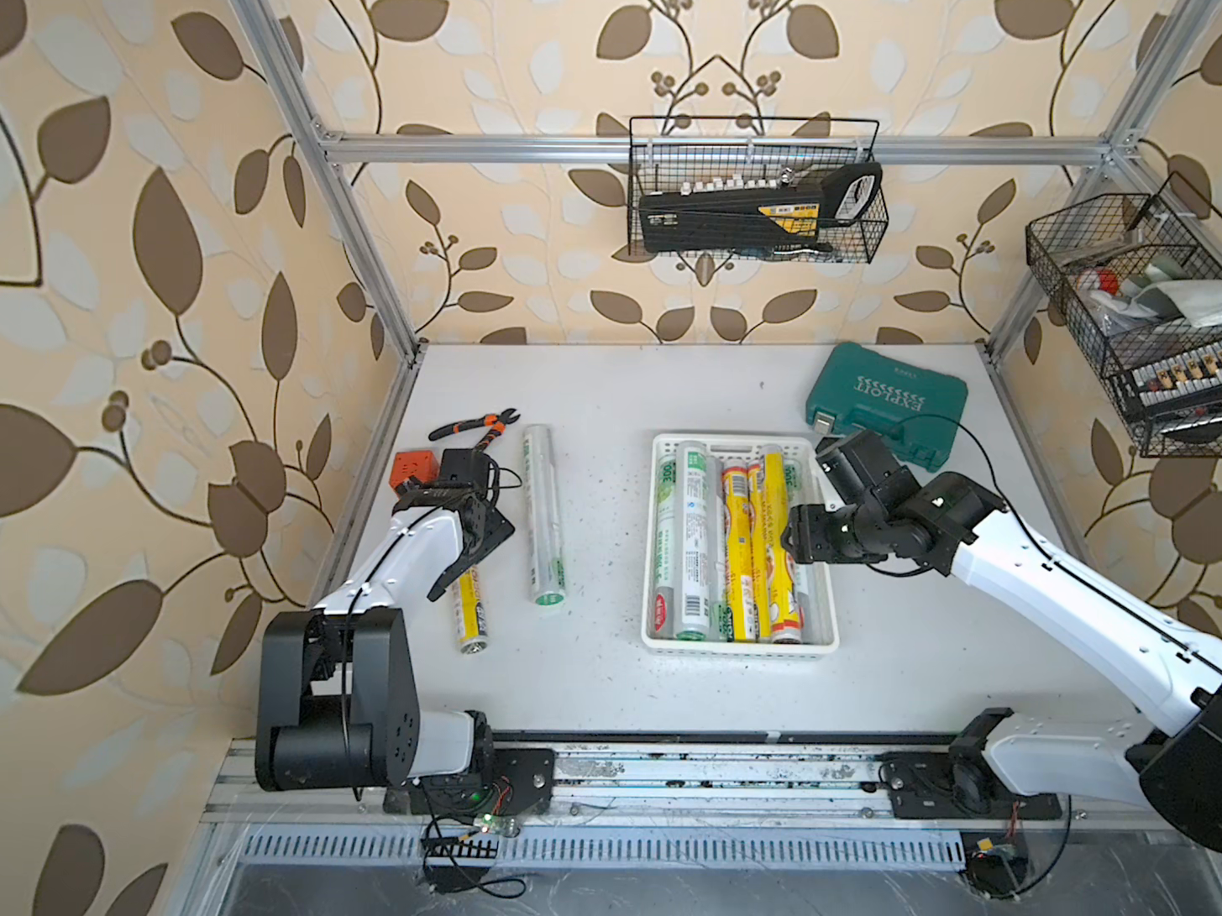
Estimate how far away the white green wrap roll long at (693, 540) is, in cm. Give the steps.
Endpoints: (693, 439), (693, 641)
Physical span: about 30.3 cm
Span in the image = 641 - 439 = 202 px
Focal length: about 620 px
Distance from the camera = focal length * physical span / span in the image = 620 * 30.3 / 202 = 93.0 cm
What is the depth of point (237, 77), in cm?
79.7
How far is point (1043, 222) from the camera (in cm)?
85.3
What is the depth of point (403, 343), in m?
1.237
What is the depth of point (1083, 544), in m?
1.014
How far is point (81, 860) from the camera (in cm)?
61.0
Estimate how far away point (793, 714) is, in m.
0.813
